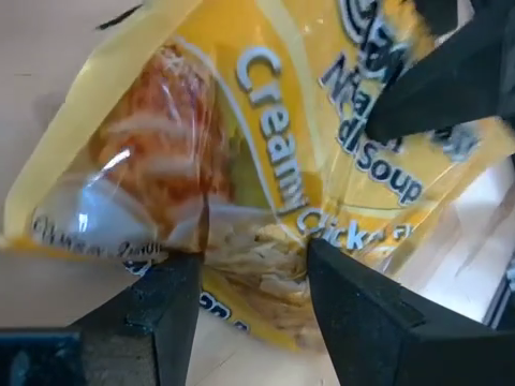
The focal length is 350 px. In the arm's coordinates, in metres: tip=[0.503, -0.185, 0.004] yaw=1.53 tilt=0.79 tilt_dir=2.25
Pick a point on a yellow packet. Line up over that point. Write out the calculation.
Yellow packet: pixel (231, 204)
Spot straight below the gripper: (254, 257)
Gap right in the image ≈ -0.015 m
Gap up in the image ≈ 0.015 m
Image right, in the arm's axes = (cos(yaw), sin(yaw)) = (cos(1.53), sin(1.53)) = (0.041, 0.999)
Image up, in the arm's axes = (-sin(yaw), cos(yaw)) = (-0.999, 0.041)
Move = gap right * image right + gap up * image up = -0.015 * (0.041, 0.999) + 0.015 * (-0.999, 0.041) = (-0.016, -0.014) m
Goal = tip + move = (0.503, -0.185) + (-0.016, -0.014) = (0.487, -0.199) m
Length of the move = sqrt((-0.016)^2 + (-0.014)^2) = 0.021 m
Lined up to begin with (within 0.02 m)? 0.021 >= 0.02, so no
